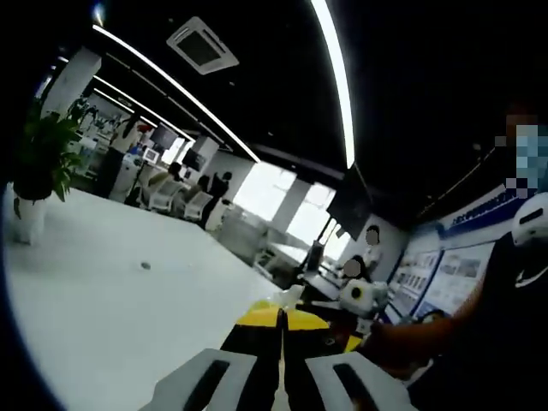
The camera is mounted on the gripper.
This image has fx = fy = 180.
Check if pixel [193, 351] is closer to camera than pixel [236, 225]. True or false?
True.
Check if pixel [169, 176] is closer to camera than pixel [153, 346]. True or false?
False.
Check if pixel [335, 92] is closer to camera than pixel [226, 301]. True or false?
False.
What's the depth of pixel [206, 289] in this frame (metres)? A rough figure will do. Tell me briefly.
That's 0.59m.
how far between pixel [226, 301] and pixel [236, 225]
Measure in metres. A rough figure will do. Tell me briefly.
I get 1.23m.
